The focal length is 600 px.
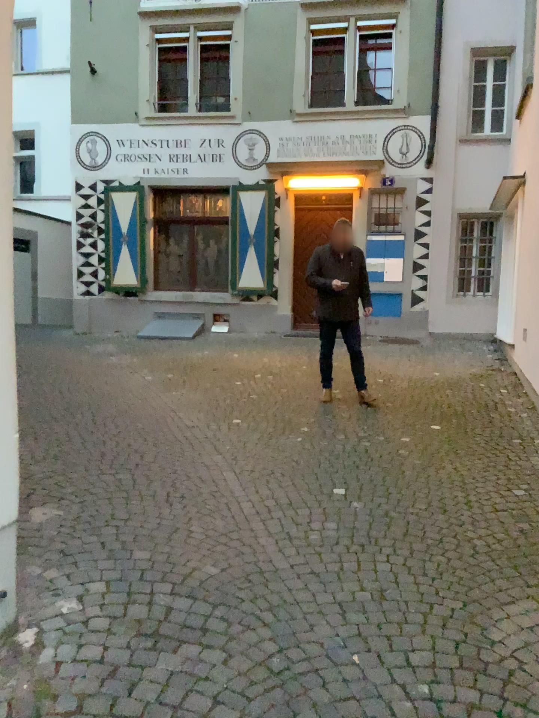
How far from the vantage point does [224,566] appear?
2590 mm

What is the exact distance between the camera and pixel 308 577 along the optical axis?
255 centimetres

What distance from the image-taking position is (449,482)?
3.58 metres

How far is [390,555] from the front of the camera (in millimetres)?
2736

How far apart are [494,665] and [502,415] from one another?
3.18m

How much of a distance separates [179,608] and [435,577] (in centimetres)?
109

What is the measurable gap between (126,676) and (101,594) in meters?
0.46

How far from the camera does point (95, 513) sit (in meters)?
2.97

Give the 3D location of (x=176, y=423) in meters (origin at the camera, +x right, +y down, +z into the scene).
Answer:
(-0.72, 0.57, 4.71)

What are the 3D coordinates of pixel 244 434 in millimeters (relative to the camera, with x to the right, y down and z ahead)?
(-184, 637, 4535)

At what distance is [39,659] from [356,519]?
173 centimetres

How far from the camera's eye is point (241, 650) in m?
2.02

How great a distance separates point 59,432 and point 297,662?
2.77m

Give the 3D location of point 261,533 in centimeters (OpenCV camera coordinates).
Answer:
(-4, 90, 296)

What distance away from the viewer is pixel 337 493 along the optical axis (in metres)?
3.46

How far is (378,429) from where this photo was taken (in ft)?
15.3

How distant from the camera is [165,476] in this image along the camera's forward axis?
11.8ft
